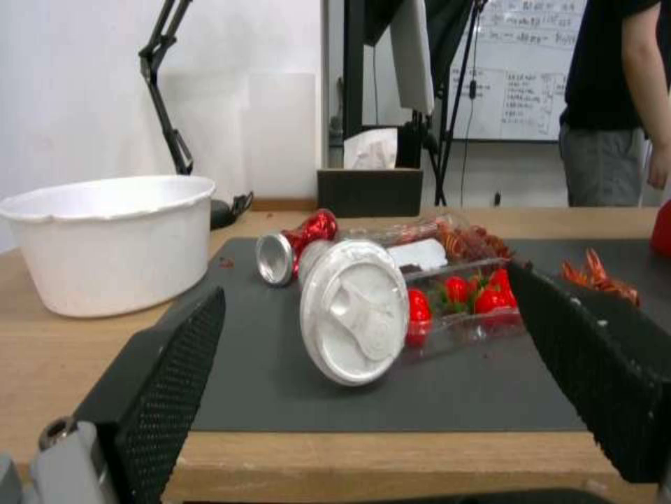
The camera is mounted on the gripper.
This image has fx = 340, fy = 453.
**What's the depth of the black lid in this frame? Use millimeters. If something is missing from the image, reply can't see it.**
can't see it

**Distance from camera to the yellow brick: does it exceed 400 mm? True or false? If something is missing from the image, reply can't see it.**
can't see it

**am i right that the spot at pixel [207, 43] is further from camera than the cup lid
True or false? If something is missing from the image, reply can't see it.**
True.

